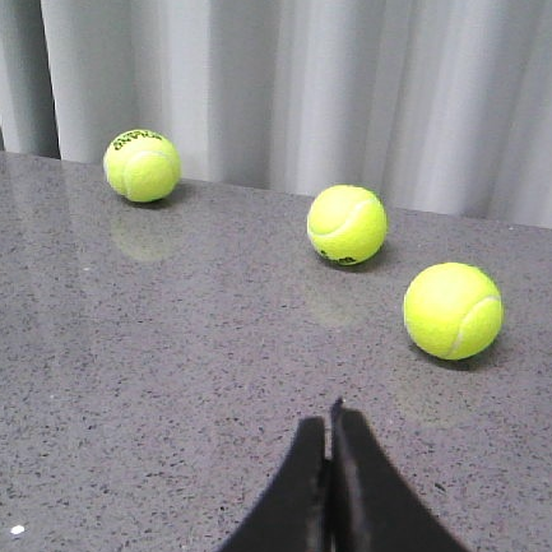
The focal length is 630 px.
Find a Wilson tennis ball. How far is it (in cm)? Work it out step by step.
Location: (346, 214)
Opposite edges: (307, 225), (386, 225)
Apparent span = 386 - 307 = 79 px
Physical span ≈ 6.6 cm
Depth = focal length × physical span / apparent span = 630 × 6.6 / 79 = 52.6 cm
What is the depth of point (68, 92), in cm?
63.7
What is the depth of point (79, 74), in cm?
62.6
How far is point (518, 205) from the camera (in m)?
0.673
